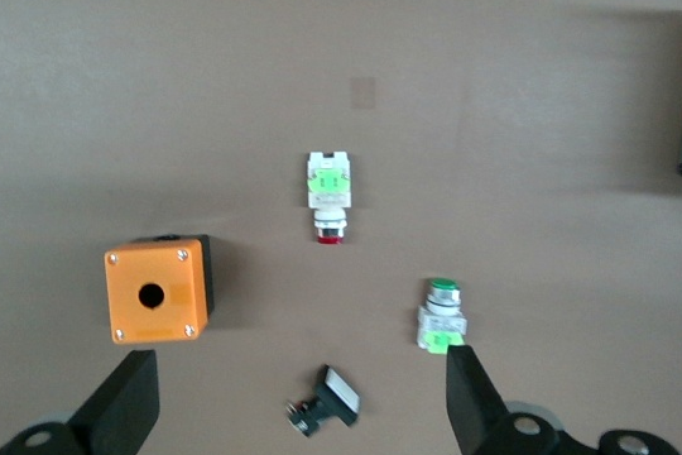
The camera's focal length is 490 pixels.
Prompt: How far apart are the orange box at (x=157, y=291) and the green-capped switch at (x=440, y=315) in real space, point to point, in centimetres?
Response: The distance of the orange box at (x=157, y=291) from the green-capped switch at (x=440, y=315) is about 25.0 cm.

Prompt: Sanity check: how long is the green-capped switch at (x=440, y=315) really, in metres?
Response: Measured along its longest side, the green-capped switch at (x=440, y=315) is about 0.068 m.

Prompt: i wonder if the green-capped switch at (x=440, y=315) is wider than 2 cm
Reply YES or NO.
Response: YES.

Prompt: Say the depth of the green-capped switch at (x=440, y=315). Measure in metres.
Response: In this image, the depth of the green-capped switch at (x=440, y=315) is roughly 0.444 m.

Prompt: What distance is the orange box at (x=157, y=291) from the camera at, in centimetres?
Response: The camera is separated from the orange box at (x=157, y=291) by 41.6 cm.

